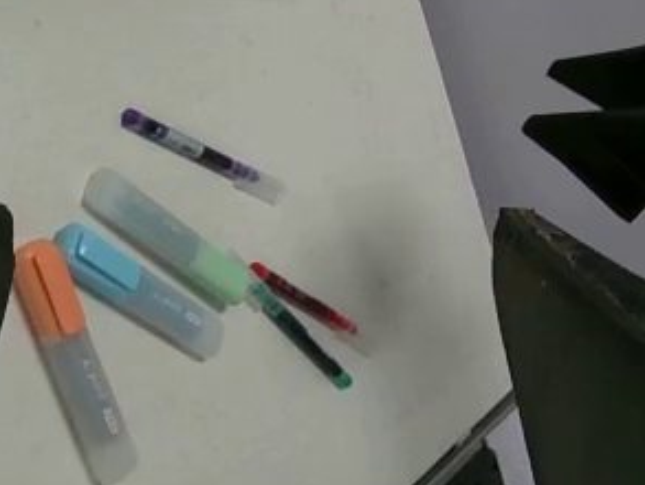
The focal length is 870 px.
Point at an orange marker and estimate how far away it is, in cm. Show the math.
Pixel: (42, 278)
Endpoints: (28, 243), (118, 480)
Size in the image = √((118 − 28)² + (480 − 243)²) = 254 px
Physical size ≈ 12.0 cm
Distance from the camera = focal length × physical size ÷ size in the image = 870 × 12.0 ÷ 254 = 41.1 cm
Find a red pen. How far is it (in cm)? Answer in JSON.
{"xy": [302, 300], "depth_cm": 56.9}
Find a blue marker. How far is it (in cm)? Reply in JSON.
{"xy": [102, 267], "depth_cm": 42.0}
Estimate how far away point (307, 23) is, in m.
0.680
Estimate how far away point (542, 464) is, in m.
0.120
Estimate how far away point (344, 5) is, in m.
0.743
